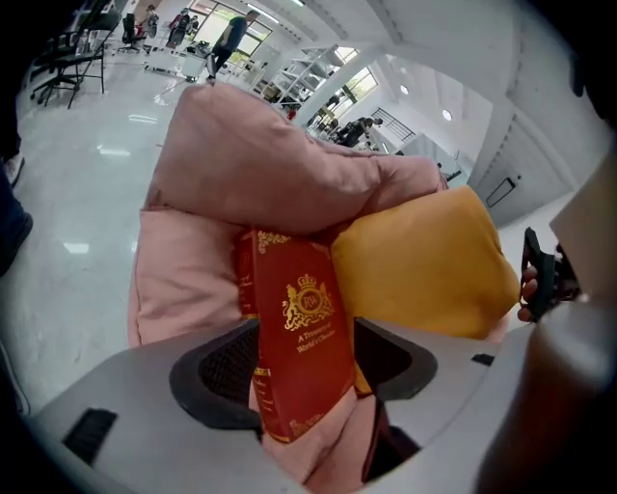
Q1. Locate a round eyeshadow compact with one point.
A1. not in the image

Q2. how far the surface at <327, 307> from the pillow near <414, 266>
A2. 184 mm

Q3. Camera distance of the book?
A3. 198 mm

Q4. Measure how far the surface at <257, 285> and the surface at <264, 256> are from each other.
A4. 40 mm

